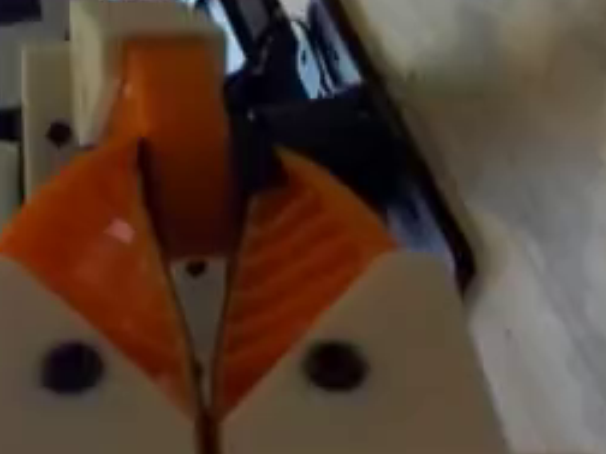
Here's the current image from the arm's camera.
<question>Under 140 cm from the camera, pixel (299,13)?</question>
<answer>yep</answer>
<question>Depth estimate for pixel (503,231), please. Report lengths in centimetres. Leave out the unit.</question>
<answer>39.5</answer>
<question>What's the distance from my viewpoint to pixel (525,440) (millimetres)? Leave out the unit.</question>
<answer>409</answer>
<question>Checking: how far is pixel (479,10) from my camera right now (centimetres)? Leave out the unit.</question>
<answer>38.2</answer>
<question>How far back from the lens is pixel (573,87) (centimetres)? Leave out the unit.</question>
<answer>33.4</answer>
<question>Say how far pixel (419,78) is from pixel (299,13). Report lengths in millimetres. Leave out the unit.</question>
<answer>169</answer>
